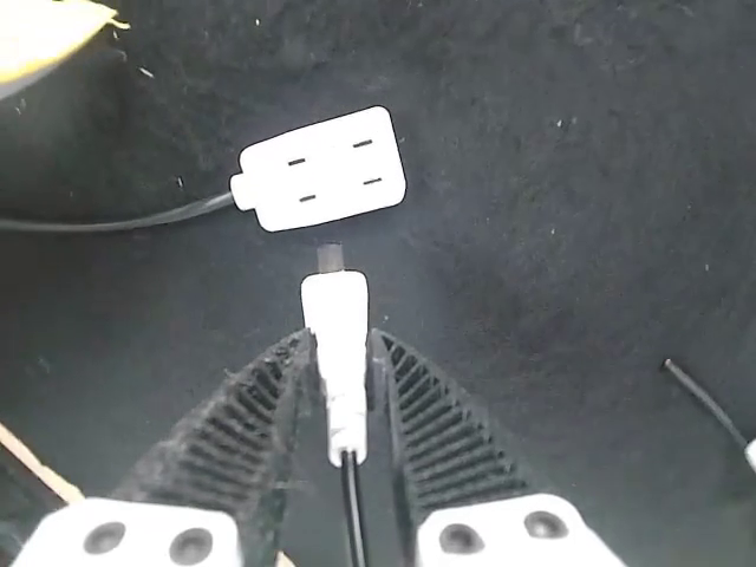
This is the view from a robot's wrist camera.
Grasp planning: width of the white rectangular outlet socket block at 332,170 (cm)?
Answer: 3.1 cm.
What would a ruler say the white rectangular outlet socket block at 332,170 is, lengthwise (cm)?
Answer: 5.6 cm.
How far back from the lens is the white rectangular outlet socket block at 332,170 (cm)?
Answer: 17.3 cm.
